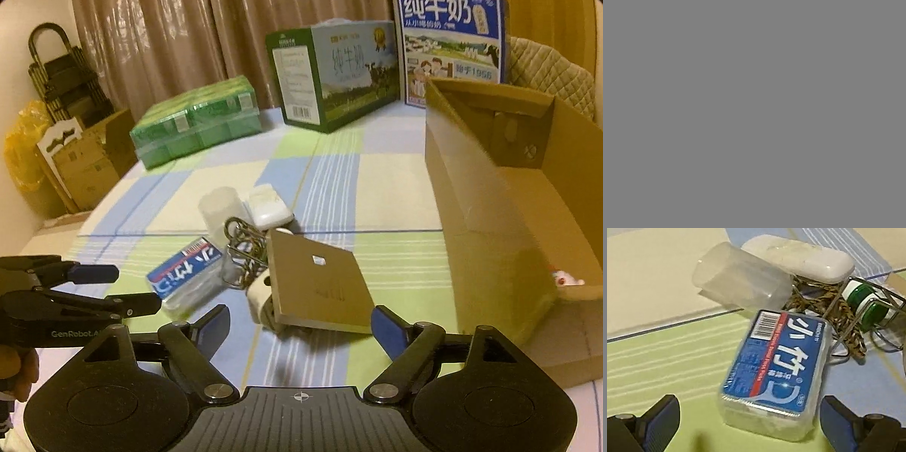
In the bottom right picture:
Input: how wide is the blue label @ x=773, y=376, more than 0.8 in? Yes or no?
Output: Yes.
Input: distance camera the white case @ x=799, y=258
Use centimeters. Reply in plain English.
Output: The camera sees the white case @ x=799, y=258 at a depth of 27.2 cm.
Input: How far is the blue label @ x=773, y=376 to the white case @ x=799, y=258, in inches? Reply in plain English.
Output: From the blue label @ x=773, y=376 to the white case @ x=799, y=258 it is 4.8 in.
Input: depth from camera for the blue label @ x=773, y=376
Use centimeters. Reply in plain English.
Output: The distance between the lens and the blue label @ x=773, y=376 is 18.8 cm.
